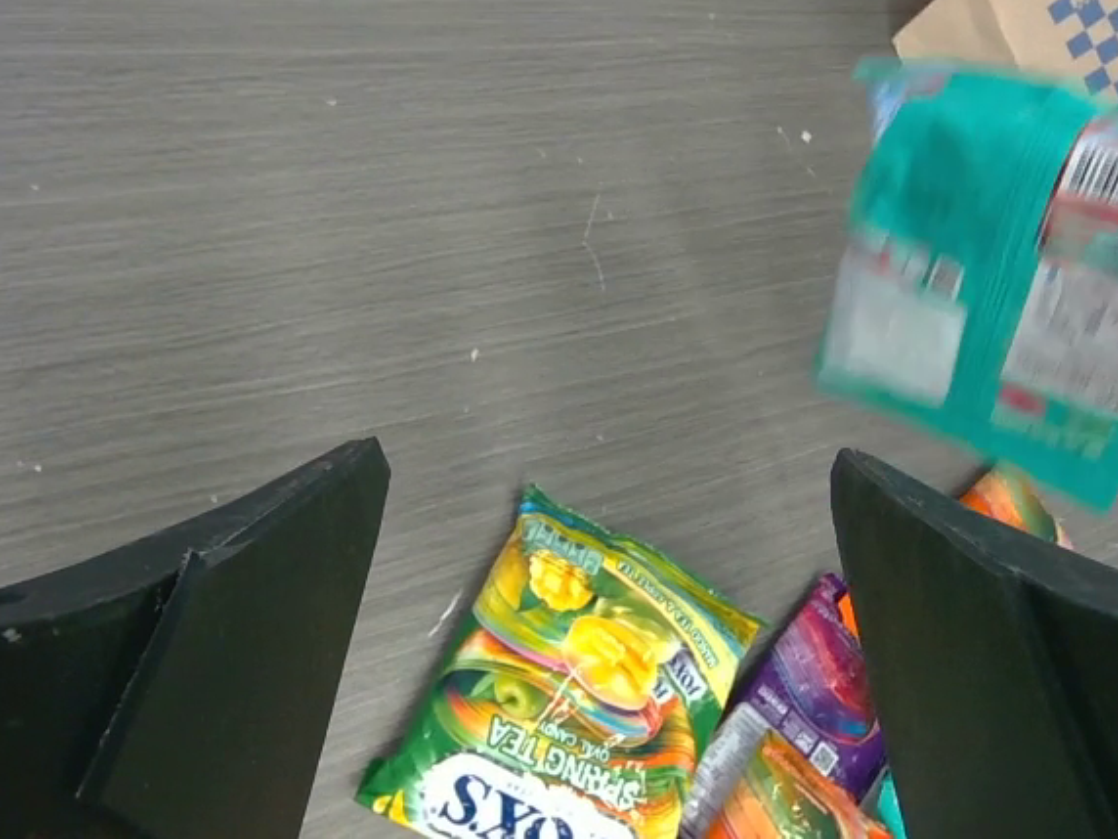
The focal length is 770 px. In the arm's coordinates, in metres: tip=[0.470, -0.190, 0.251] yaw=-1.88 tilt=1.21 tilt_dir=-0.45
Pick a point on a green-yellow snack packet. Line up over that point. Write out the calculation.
Green-yellow snack packet: at (569, 712)
Going straight down, the gripper lands at: (434, 544)
Gap right in the picture ~ 0.058 m
Gap up in the picture ~ -0.071 m
Picture right, in the arm's axes = (cos(yaw), sin(yaw)) = (cos(-1.88), sin(-1.88)) = (-0.304, -0.953)
Picture up, in the arm's axes = (-sin(yaw), cos(yaw)) = (0.953, -0.304)
Move = gap right * picture right + gap up * picture up = 0.058 * (-0.304, -0.953) + (-0.071) * (0.953, -0.304) = (-0.085, -0.034) m
New position = tip + move = (0.470, -0.190) + (-0.085, -0.034) = (0.385, -0.224) m
Length of the move = sqrt((-0.085)**2 + (-0.034)**2) = 0.092 m
Lined up before moving (within 0.02 m)? 0.092 >= 0.02, so no
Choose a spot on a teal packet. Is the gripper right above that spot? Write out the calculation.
Teal packet: at (999, 319)
Going straight down, the gripper lands at: (434, 544)
Gap right in the picture ~ 0.164 m
Gap up in the picture ~ 0.069 m
Picture right, in the arm's axes = (cos(yaw), sin(yaw)) = (cos(-1.88), sin(-1.88)) = (-0.304, -0.953)
Picture up, in the arm's axes = (-sin(yaw), cos(yaw)) = (0.953, -0.304)
Move = gap right * picture right + gap up * picture up = 0.164 * (-0.304, -0.953) + 0.069 * (0.953, -0.304) = (0.016, -0.177) m
New position = tip + move = (0.470, -0.190) + (0.016, -0.177) = (0.486, -0.367) m
Length of the move = sqrt(0.016**2 + (-0.177)**2) = 0.178 m
Lined up (within 0.02 m)? 0.178 >= 0.02, so no
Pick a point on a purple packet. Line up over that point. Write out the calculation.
Purple packet: at (804, 693)
Going straight down, the gripper lands at: (434, 544)
Gap right in the picture ~ 0.184 m
Gap up in the picture ~ -0.068 m
Picture right, in the arm's axes = (cos(yaw), sin(yaw)) = (cos(-1.88), sin(-1.88)) = (-0.304, -0.953)
Picture up, in the arm's axes = (-sin(yaw), cos(yaw)) = (0.953, -0.304)
Move = gap right * picture right + gap up * picture up = 0.184 * (-0.304, -0.953) + (-0.068) * (0.953, -0.304) = (-0.121, -0.155) m
New position = tip + move = (0.470, -0.190) + (-0.121, -0.155) = (0.349, -0.345) m
Length of the move = sqrt((-0.121)**2 + (-0.155)**2) = 0.197 m
Lined up before moving (within 0.02 m)? 0.197 >= 0.02, so no
